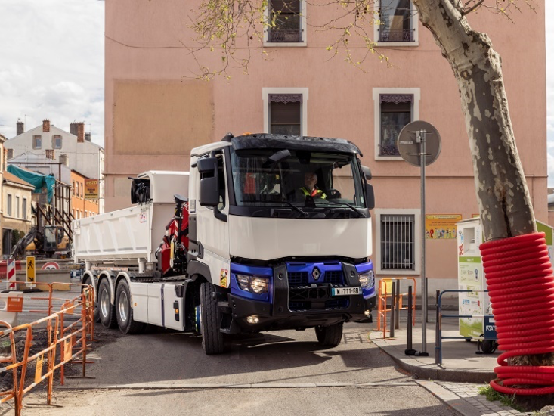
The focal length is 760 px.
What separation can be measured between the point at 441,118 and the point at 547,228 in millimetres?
13544

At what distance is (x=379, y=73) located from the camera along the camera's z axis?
2447 cm

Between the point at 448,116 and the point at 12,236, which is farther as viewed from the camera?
the point at 12,236

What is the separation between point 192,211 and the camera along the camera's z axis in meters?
11.8

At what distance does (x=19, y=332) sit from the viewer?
12.8 meters

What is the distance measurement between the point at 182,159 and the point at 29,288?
28.2 ft

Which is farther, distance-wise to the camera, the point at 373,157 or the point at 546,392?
the point at 373,157

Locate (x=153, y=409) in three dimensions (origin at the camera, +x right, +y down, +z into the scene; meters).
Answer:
(-1.22, 1.98, 7.51)

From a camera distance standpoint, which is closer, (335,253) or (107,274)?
(335,253)

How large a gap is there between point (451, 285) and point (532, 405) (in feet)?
56.7

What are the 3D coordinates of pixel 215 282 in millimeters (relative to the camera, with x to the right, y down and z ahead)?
(-861, 1034, 10598)

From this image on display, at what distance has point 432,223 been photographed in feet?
79.4

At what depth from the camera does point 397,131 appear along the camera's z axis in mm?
24764

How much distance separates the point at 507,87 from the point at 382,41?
4.24 m

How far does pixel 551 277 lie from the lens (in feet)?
23.4

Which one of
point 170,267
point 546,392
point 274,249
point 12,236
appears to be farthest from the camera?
point 12,236

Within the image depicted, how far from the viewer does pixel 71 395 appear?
27.1 feet

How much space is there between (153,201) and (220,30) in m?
3.72

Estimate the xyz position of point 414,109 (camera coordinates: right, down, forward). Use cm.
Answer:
(439, -315, 2432)

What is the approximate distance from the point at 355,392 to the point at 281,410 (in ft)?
4.01

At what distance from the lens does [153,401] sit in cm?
795

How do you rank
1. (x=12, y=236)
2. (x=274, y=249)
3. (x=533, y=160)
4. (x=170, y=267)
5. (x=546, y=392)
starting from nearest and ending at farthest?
(x=546, y=392) < (x=274, y=249) < (x=170, y=267) < (x=533, y=160) < (x=12, y=236)

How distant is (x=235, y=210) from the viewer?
10.3 meters
